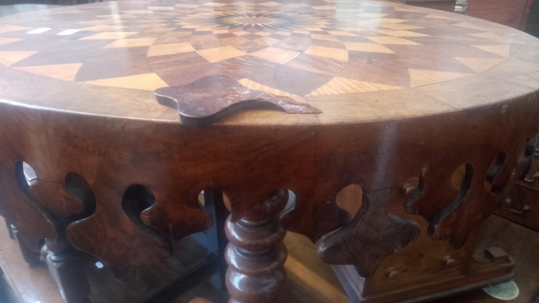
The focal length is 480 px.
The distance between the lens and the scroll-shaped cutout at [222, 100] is 20.6 inches.
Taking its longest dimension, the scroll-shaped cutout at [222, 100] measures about 7.1 inches.
